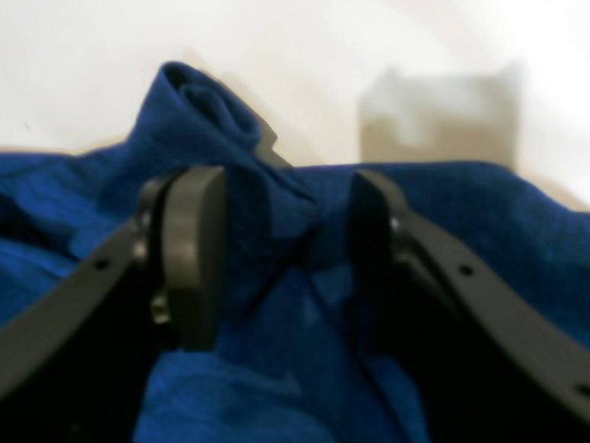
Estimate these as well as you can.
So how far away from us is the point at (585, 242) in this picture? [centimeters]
9.7 centimeters, roughly.

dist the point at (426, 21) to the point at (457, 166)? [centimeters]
approx 3.7 centimeters

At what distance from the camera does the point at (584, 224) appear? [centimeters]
The point at (584, 224) sits about 9.9 centimeters away.

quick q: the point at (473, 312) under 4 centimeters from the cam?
no

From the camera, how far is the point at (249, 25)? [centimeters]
Around 12.1 centimeters.

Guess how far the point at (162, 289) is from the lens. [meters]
It's roughly 0.087 meters from the lens.

